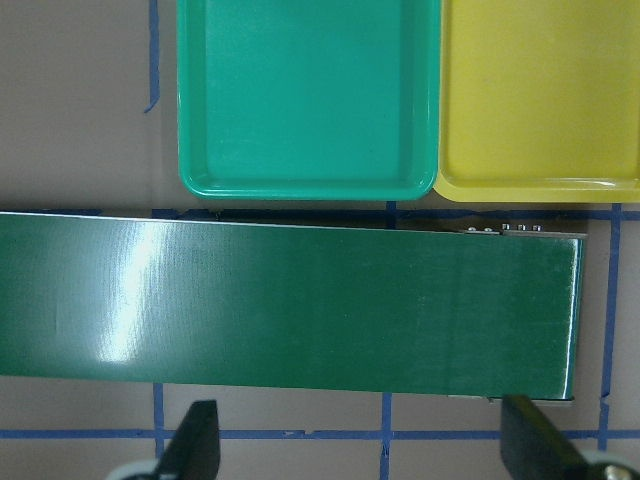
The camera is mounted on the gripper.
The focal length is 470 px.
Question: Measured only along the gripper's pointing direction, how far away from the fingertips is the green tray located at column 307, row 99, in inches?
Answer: about 13.0 in

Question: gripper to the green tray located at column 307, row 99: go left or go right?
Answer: left

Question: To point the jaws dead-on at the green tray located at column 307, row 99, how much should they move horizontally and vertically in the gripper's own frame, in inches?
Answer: left by 1.1 in and up by 6.5 in

